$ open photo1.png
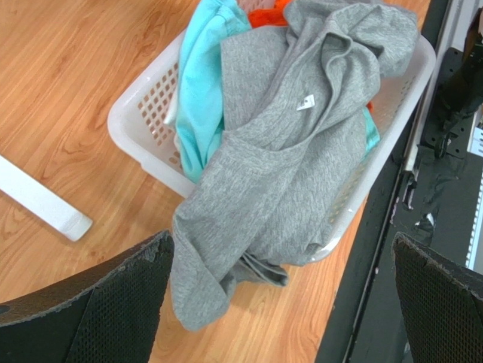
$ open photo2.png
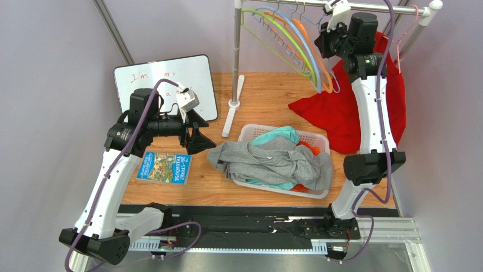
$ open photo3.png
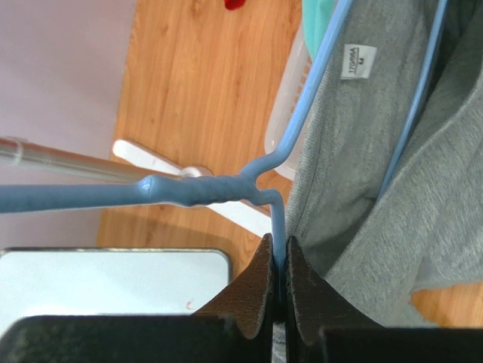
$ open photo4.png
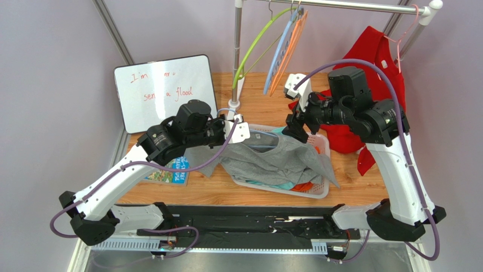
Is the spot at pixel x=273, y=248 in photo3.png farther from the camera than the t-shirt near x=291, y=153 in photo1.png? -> no
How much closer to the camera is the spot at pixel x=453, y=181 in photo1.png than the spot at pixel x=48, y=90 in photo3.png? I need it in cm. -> 9.5
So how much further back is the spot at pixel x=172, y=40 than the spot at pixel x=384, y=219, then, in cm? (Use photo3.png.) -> 47.3
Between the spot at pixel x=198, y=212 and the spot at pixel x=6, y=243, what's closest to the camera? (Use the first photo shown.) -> spot at pixel x=198, y=212
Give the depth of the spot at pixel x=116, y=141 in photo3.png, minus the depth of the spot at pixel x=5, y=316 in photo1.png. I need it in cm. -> 59.3
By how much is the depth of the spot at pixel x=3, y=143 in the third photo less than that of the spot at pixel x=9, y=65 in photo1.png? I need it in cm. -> 16.5
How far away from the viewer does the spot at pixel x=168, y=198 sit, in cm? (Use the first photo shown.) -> 48.7
